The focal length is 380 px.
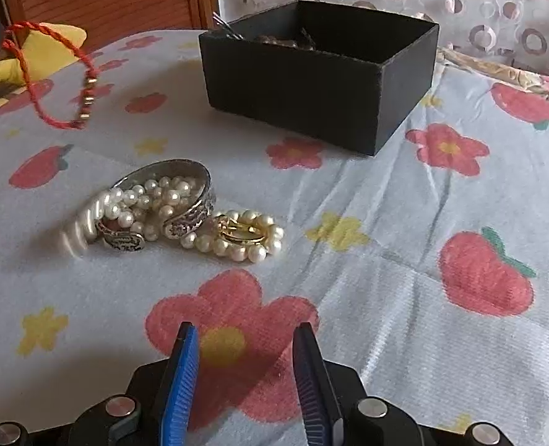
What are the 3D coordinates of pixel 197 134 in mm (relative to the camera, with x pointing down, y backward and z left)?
(-58, -242, 49)

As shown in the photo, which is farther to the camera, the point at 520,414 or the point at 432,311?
the point at 432,311

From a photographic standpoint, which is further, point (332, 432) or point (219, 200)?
point (219, 200)

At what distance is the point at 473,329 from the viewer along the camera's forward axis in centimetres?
13.1

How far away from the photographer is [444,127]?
24.0 centimetres

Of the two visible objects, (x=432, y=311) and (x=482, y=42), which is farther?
(x=482, y=42)

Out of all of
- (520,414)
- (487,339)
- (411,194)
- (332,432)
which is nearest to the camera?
(332,432)

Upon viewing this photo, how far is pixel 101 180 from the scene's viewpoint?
212 millimetres

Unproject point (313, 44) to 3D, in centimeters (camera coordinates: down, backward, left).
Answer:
(-15.3, -30.1, -3.5)

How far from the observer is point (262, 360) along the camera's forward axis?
5.06 inches

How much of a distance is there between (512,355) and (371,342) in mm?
59

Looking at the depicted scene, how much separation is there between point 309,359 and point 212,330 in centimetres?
5.2

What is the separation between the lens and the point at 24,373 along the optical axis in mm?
121

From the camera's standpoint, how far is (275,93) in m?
0.224

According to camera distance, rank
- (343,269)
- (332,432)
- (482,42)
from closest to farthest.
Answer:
1. (332,432)
2. (343,269)
3. (482,42)

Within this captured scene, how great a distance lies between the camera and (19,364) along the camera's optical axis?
0.408ft

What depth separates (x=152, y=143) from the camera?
0.780ft

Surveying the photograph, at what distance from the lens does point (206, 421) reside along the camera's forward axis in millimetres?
112

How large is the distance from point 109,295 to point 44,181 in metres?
0.120

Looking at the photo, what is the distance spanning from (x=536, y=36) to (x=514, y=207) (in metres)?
1.993

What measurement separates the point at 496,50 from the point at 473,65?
845 millimetres

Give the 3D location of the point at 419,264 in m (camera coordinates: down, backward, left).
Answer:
(0.017, -0.157, -0.063)

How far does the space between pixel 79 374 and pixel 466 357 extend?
14.7 centimetres
